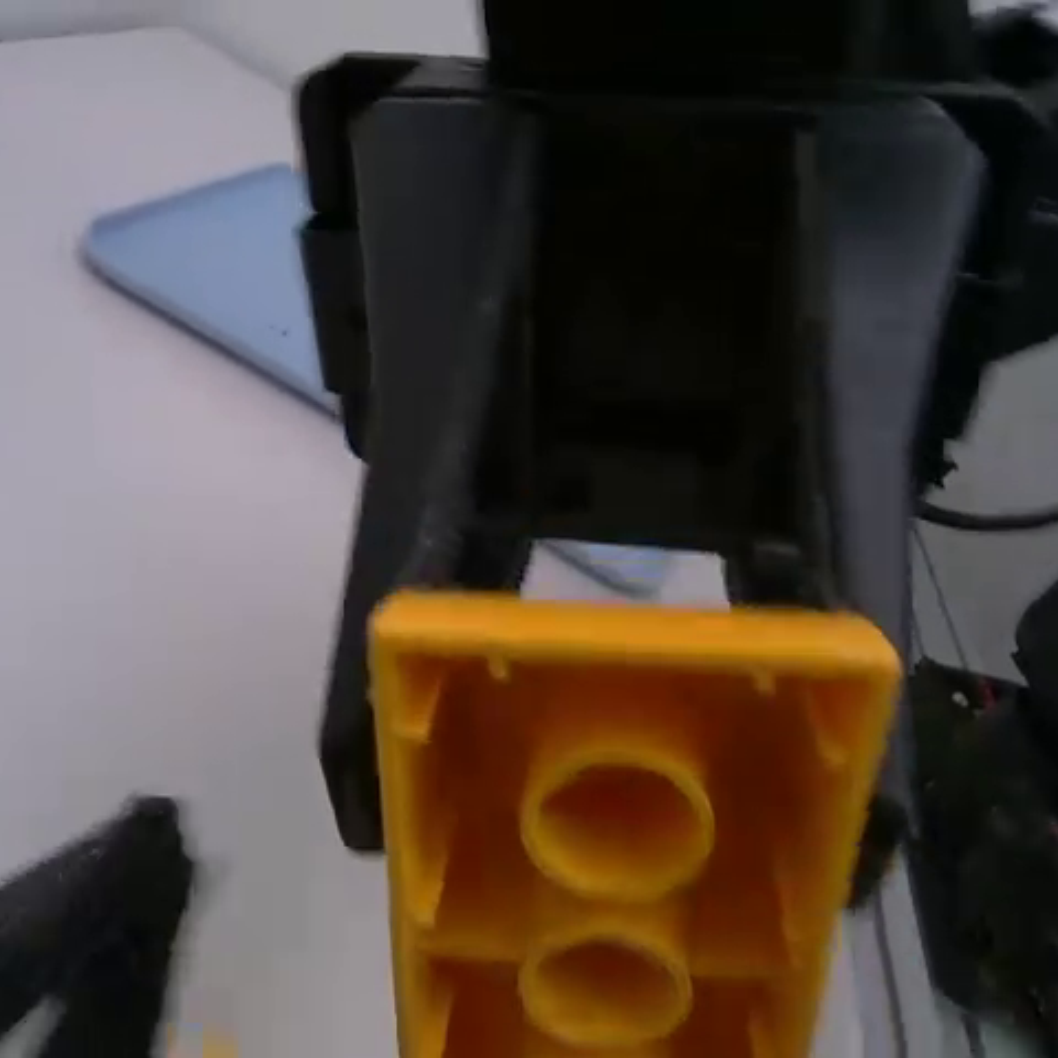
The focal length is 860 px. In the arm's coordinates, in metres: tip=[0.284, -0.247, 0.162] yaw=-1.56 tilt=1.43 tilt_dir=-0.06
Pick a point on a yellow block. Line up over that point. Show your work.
Yellow block: pixel (624, 829)
Where the gripper would land: (578, 849)
Offset right in the image ≈ -0.013 m (measured parallel to the ground, though from here the point appears right of the landing spot)
Offset up in the image ≈ -0.024 m (measured parallel to the ground, though from here the point appears above the landing spot)
Image right, in the arm's axes = (cos(yaw), sin(yaw)) = (cos(-1.56), sin(-1.56)) = (0.011, -1.000)
Image up, in the arm's axes = (-sin(yaw), cos(yaw)) = (1.000, 0.011)
Move = offset right × image right + offset up × image up = -0.013 × (0.011, -1.000) + (-0.024) × (1.000, 0.011) = (-0.024, 0.013) m
New position = tip + move = (0.284, -0.247) + (-0.024, 0.013) = (0.260, -0.234) m
Length of the move = √((-0.024)² + 0.013²) = 0.027 m
Lined up to begin with (within 0.02 m)? 0.027 ≥ 0.02, so no
